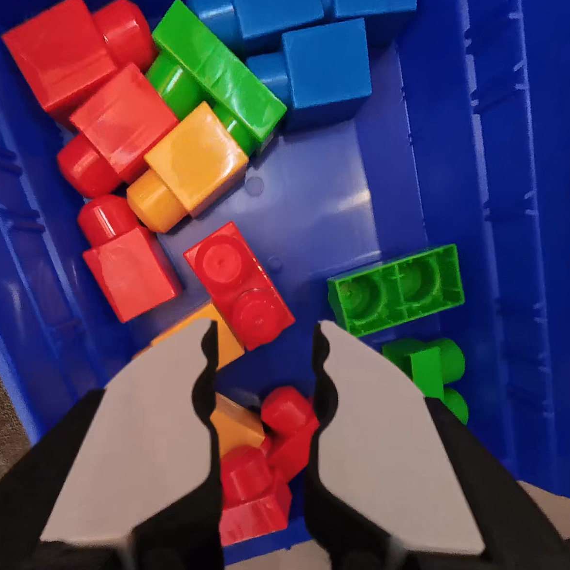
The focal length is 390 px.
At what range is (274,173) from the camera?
230mm

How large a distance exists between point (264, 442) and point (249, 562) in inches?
4.36

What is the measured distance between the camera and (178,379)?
0.093 metres

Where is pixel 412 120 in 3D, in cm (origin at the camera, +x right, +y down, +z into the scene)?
(6.8, -8.5, 23.4)

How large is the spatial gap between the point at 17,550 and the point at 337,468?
5.5cm

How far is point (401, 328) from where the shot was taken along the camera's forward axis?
0.805ft

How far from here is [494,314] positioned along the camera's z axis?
202 mm

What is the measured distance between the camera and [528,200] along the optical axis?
17.3cm

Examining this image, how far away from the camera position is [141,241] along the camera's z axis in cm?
19.1

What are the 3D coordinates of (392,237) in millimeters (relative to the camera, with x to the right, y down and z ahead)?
(63, -25, 241)

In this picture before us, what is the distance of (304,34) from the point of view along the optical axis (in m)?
0.197

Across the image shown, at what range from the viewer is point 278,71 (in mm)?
199

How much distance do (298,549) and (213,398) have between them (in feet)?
0.710

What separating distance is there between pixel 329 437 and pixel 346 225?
0.568 feet

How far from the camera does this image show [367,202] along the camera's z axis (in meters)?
0.237

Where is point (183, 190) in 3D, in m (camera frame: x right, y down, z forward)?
(-0.048, -0.042, 0.192)
